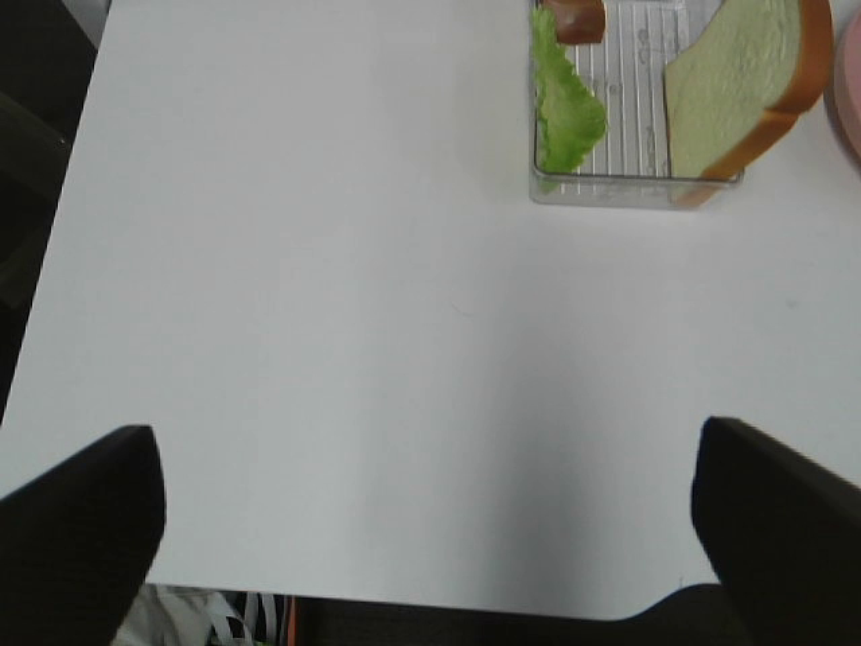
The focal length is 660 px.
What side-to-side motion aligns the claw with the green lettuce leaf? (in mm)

103 to the right

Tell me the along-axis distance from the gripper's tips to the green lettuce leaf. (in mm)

362

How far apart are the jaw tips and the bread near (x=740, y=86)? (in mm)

361

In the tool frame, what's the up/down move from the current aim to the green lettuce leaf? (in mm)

24 up

